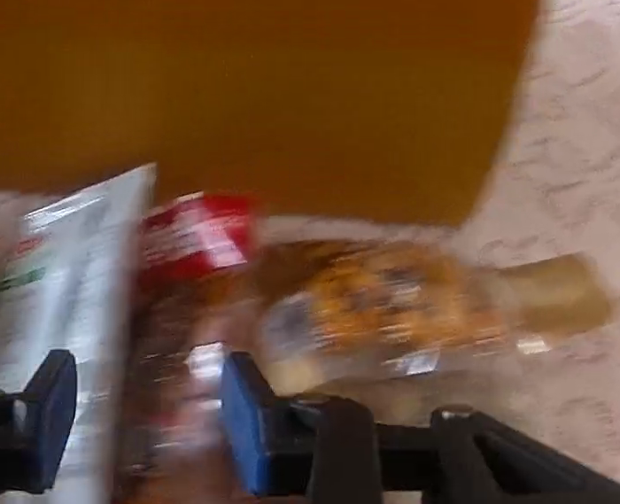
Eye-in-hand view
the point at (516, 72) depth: 0.213 meters.
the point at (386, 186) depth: 0.258 meters.
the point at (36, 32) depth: 0.199 meters.
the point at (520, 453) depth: 0.088 meters.
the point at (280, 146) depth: 0.242 meters.
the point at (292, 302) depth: 0.208 meters.
